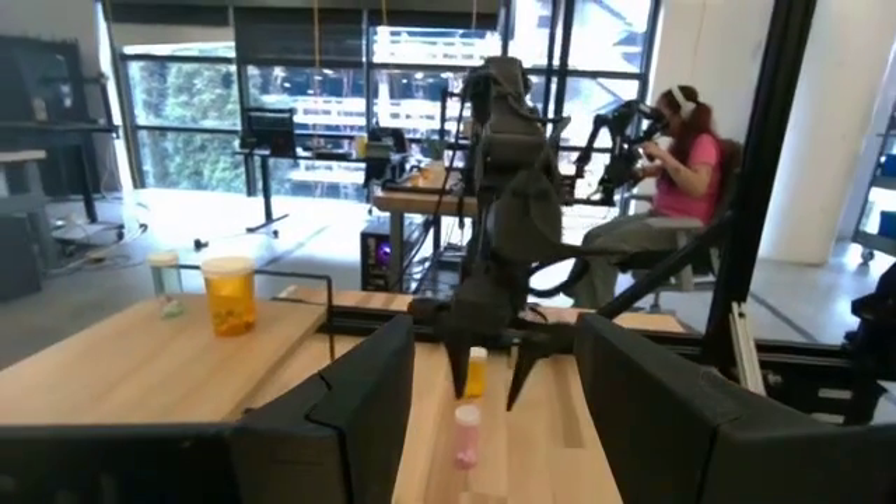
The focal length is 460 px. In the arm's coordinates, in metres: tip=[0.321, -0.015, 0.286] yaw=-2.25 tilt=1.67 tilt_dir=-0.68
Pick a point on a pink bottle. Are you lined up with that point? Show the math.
Pink bottle: pixel (468, 415)
Where the gripper would land, going straight down: below the picture
Gap right in the picture ≈ 0.019 m
Gap up in the picture ≈ 0.304 m
Picture right, in the arm's axes = (cos(yaw), sin(yaw)) = (cos(-2.25), sin(-2.25)) = (-0.628, -0.778)
Picture up, in the arm's axes = (-sin(yaw), cos(yaw)) = (0.778, -0.628)
Move = gap right * picture right + gap up * picture up = 0.019 * (-0.628, -0.778) + 0.304 * (0.778, -0.628) = (0.225, -0.206) m
Target = tip + move = (0.321, -0.015) + (0.225, -0.206) = (0.546, -0.221) m
Distance to move = sqrt(0.225^2 + (-0.206)^2) = 0.305 m
Lined up (within 0.02 m)? 0.305 >= 0.02, so no
